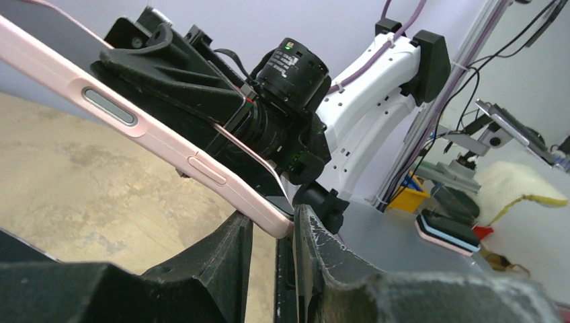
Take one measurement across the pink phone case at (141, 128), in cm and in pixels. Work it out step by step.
Physical size ≈ 1.1 cm
Edges: (133, 141), (150, 115)
Size in pixels = √((150 - 133)² + (141 - 115)²) = 31 px
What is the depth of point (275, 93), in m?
0.265
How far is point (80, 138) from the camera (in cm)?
61.3
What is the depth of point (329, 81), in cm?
30.2
